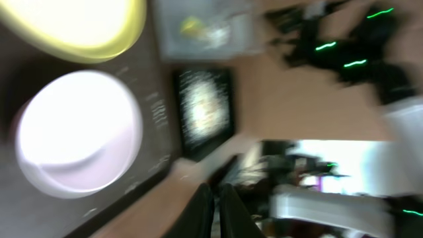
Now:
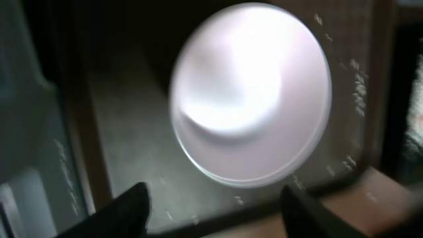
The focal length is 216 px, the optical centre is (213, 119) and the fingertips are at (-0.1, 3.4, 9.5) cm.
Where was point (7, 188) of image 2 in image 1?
out of view
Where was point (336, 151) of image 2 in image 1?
[154, 154]
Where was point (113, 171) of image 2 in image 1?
out of view
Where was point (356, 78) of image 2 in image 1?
[156, 102]
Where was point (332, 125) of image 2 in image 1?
[148, 136]
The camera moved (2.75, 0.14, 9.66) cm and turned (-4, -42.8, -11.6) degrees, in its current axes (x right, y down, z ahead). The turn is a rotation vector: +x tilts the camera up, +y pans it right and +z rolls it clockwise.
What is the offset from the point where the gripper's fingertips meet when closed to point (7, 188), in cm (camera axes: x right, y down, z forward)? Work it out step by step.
In image 1: out of view, so can't triangulate
Depth by eye ≈ 14.0 cm
Right of the camera ≈ -13.5 cm
Down from the camera ≈ 4.5 cm
From the fingertips = (right, down, depth) - fingertips = (-13.5, 4.5, 14.0) - (-0.1, 3.4, 9.5) = (-13.4, 1.1, 4.5) cm
Between the fingers? no
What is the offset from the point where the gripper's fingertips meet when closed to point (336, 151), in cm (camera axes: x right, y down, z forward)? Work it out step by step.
In image 1: (154, 154)
Lens distortion: small, but the parallax is too slight for a reliable depth
Depth by eye ≈ 24.2 cm
Right of the camera ≈ 14.0 cm
Down from the camera ≈ 3.6 cm
From the fingertips = (right, down, depth) - fingertips = (14.0, 3.6, 24.2) - (-0.1, 3.4, 9.5) = (14.1, 0.2, 14.7) cm
Between the fingers? no
